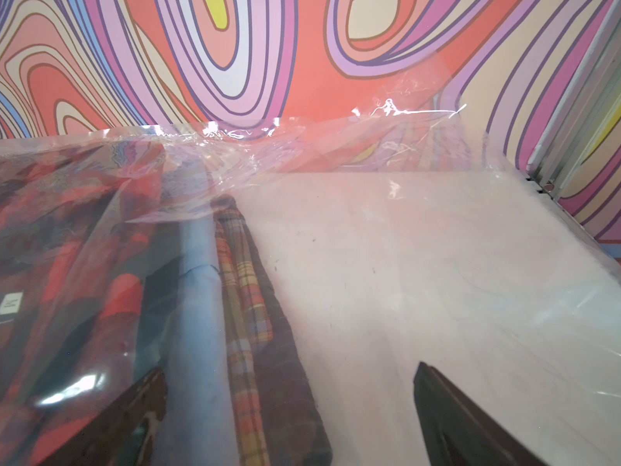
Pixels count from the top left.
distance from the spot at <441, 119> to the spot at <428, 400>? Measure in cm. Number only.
38.6

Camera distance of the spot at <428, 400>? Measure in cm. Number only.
9.0

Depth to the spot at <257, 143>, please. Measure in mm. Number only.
425

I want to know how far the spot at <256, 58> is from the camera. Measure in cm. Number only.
35.6

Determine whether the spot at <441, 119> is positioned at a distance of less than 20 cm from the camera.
Nope.

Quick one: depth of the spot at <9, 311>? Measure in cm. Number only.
11.9

